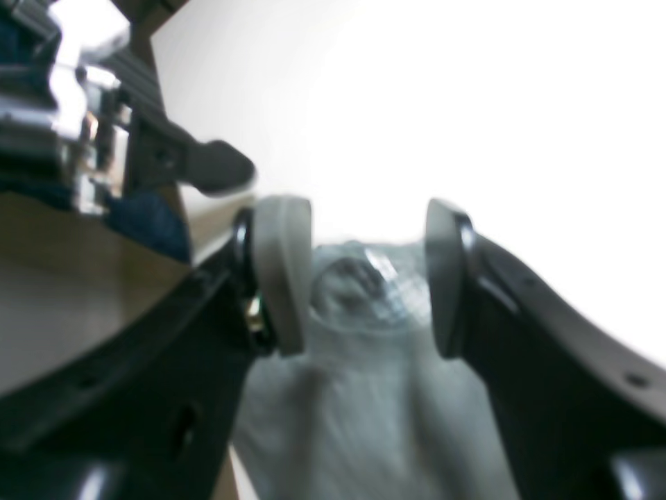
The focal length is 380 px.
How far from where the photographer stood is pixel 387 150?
250 millimetres

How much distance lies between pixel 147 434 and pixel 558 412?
0.067 m

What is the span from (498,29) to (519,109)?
0.061m

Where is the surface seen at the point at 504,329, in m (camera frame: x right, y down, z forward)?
(0.035, 0.016, 0.075)

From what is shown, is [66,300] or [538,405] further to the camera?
[66,300]

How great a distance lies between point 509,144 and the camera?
20.8 centimetres

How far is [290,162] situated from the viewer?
0.294 m

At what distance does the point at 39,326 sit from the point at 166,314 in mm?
1706

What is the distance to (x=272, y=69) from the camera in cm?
33.0

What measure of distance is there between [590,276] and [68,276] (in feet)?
6.023

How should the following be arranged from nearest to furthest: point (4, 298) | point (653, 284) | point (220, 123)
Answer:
point (653, 284)
point (220, 123)
point (4, 298)

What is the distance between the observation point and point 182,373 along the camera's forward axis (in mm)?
72

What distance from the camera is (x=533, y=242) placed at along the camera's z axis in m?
0.191

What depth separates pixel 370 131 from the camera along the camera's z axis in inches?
10.29

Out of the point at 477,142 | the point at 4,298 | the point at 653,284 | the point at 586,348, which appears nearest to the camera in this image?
the point at 586,348

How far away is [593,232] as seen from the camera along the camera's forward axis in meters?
0.176

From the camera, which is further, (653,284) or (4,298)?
(4,298)

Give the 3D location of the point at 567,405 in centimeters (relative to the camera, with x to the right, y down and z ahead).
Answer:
(3.8, 2.5, 5.8)

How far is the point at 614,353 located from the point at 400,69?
0.817ft

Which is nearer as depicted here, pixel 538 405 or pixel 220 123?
pixel 538 405

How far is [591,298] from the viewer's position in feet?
0.560

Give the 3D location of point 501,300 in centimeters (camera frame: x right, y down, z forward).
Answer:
(3.4, 1.0, 7.5)

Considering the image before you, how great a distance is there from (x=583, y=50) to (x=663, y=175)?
0.085 meters
